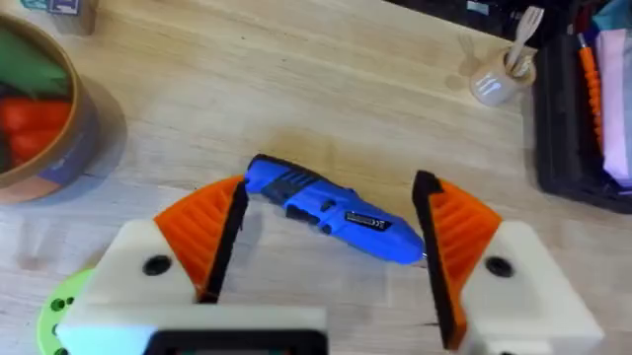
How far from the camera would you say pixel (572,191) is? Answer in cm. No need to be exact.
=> 49 centimeters.
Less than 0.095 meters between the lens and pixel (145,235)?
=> No.
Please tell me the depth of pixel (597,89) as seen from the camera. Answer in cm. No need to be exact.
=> 49 centimeters.
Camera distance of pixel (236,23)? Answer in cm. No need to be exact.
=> 46 centimeters.
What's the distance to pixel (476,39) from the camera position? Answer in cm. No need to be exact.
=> 57 centimeters.
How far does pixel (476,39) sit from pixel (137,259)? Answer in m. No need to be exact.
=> 0.59 meters.
